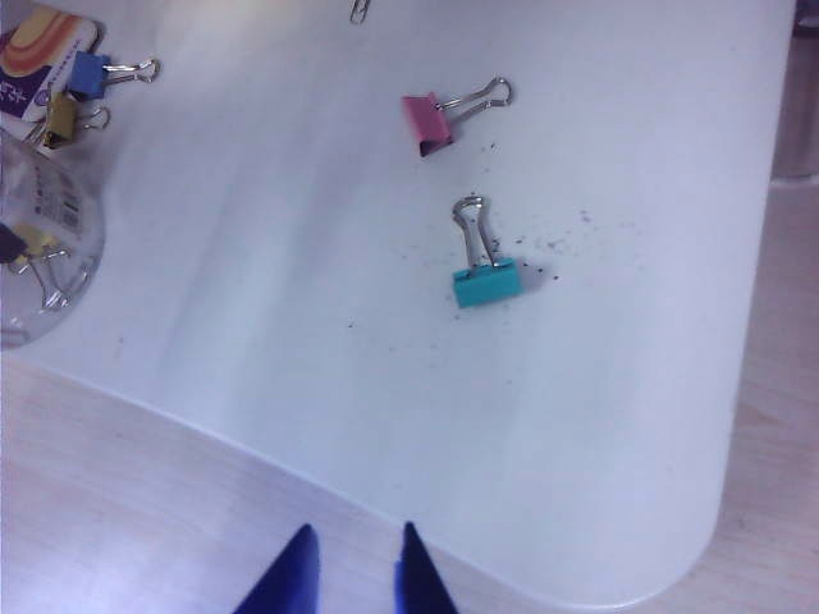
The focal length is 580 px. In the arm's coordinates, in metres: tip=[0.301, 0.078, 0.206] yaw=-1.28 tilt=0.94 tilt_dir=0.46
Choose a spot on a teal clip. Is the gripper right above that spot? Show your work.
Teal clip: pixel (486, 283)
Going straight down, the gripper lands at: (473, 535)
Error right in the picture ≈ 0.010 m
Error up in the picture ≈ 0.091 m
Picture right, in the arm's axes = (cos(yaw), sin(yaw)) = (cos(-1.28), sin(-1.28)) = (0.287, -0.958)
Picture up, in the arm's axes = (-sin(yaw), cos(yaw)) = (0.958, 0.287)
Move = error right × picture right + error up × picture up = 0.010 × (0.287, -0.958) + 0.091 × (0.958, 0.287) = (0.090, 0.017) m
Target = tip + move = (0.301, 0.078) + (0.090, 0.017) = (0.391, 0.095) m
Length of the move = √(0.090² + 0.017²) = 0.092 m
Lined up (within 0.02 m)? 0.092 ≥ 0.02, so no
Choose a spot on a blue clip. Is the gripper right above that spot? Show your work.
Blue clip: pixel (88, 76)
Going straight down, the gripper lands at: (473, 535)
Error right in the picture ≈ -0.203 m
Error up in the picture ≈ 0.226 m
Picture right, in the arm's axes = (cos(yaw), sin(yaw)) = (cos(-1.28), sin(-1.28)) = (0.287, -0.958)
Picture up, in the arm's axes = (-sin(yaw), cos(yaw)) = (0.958, 0.287)
Move = error right × picture right + error up × picture up = -0.203 × (0.287, -0.958) + 0.226 × (0.958, 0.287) = (0.158, 0.259) m
Target = tip + move = (0.301, 0.078) + (0.158, 0.259) = (0.459, 0.337) m
Length of the move = √(0.158² + 0.259²) = 0.303 m
Lined up (within 0.02 m)? 0.303 ≥ 0.02, so no
